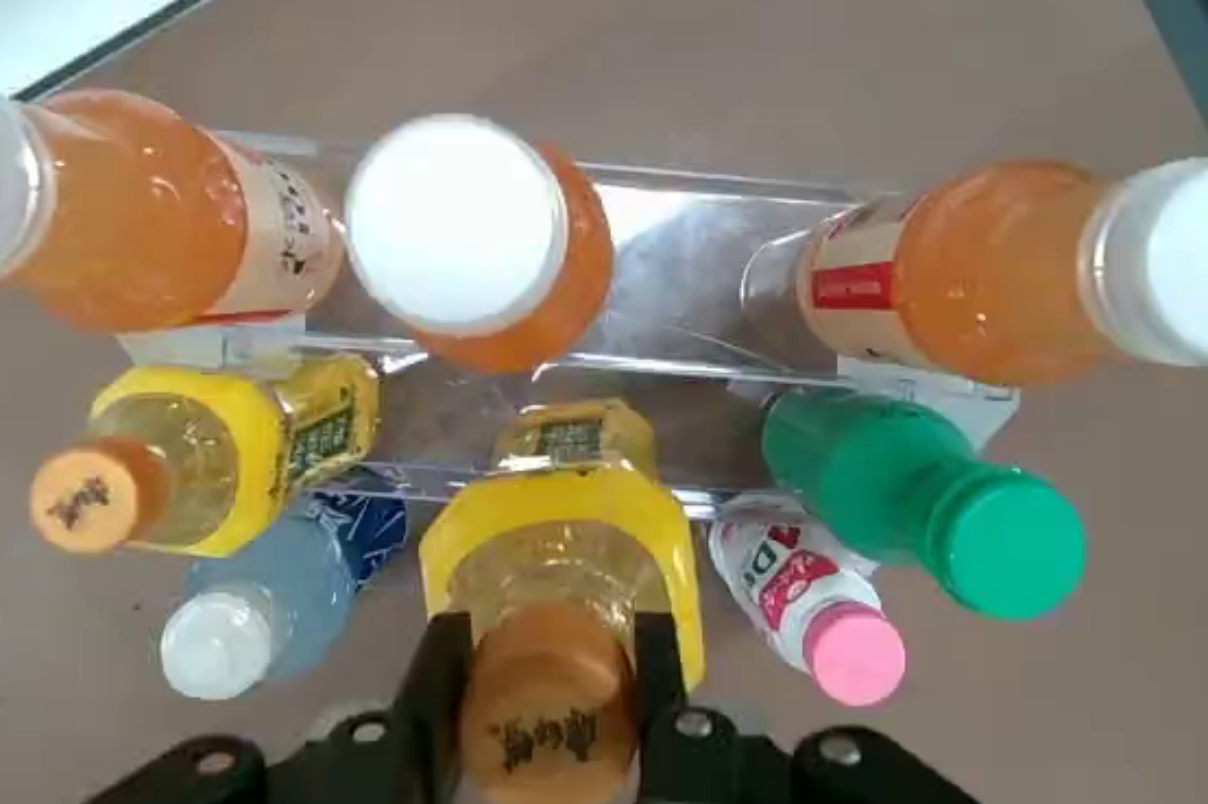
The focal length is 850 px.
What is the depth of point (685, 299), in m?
0.34
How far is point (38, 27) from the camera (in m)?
0.51
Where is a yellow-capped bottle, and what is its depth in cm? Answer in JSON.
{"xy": [188, 463], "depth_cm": 24.5}
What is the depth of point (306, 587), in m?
0.35
